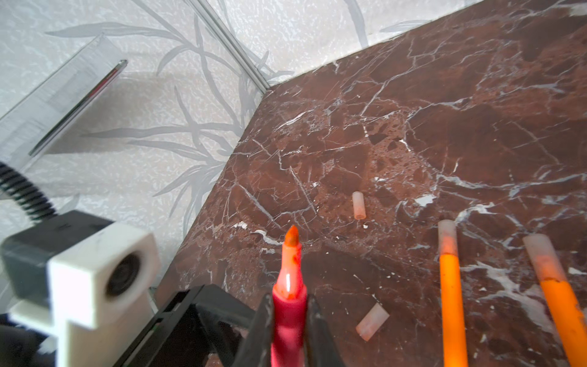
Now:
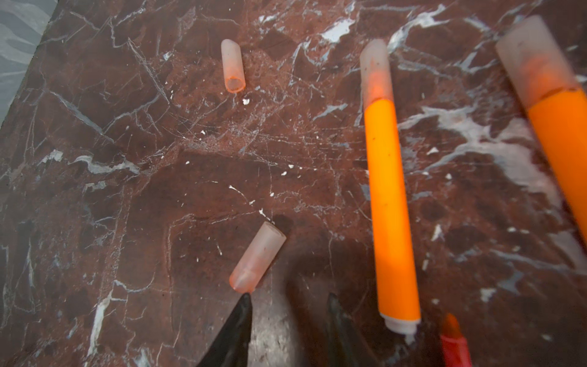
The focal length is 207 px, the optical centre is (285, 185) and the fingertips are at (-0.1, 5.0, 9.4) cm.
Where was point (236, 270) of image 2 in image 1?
[359, 325]
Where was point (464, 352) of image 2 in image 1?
out of view
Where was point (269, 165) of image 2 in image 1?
[379, 269]
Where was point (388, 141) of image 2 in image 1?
[453, 279]
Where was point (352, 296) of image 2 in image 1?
[430, 360]
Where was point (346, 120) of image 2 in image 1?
[429, 256]
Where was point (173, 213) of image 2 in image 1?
[317, 281]
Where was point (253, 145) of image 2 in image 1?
[369, 254]
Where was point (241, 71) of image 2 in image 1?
[363, 210]
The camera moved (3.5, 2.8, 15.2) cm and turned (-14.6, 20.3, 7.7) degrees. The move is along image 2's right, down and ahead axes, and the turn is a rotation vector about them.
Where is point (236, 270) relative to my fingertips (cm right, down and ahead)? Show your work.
Match in image 1: (359, 325)
Lens distortion: small
Corrected for the turn = (359, 325) rotated by (14.6, -20.3, -7.7) degrees = (290, 248)
Parallax in x = 290 - 236 = 54 px
Pixels from centre = 290 - 285 = 5 px
Depth = (focal length * move right - pixels from centre * move ahead) / parallax = (207 * 3.5 - 5 * 15.2) / 54 = (724.5 - 76) / 54 = 648.5 / 54 = 12.0 cm
Right of the camera ~ -2.9 cm
Down from the camera ~ 4.6 cm
From the fingertips = (right, down, depth) - fingertips = (-2.9, 4.6, 12.0) - (-0.1, 5.0, 9.4) = (-2.8, -0.4, 2.6) cm
Between the fingers? no
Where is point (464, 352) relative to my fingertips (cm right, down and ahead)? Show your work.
Match in image 1: out of view, so can't triangulate
Depth by eye ~ 7.6 cm
Right of the camera ~ 6.6 cm
Down from the camera ~ 5.8 cm
From the fingertips = (right, down, depth) - fingertips = (6.6, 5.8, 7.6) - (-0.1, 5.0, 9.4) = (6.7, 0.8, -1.8) cm
Between the fingers? no
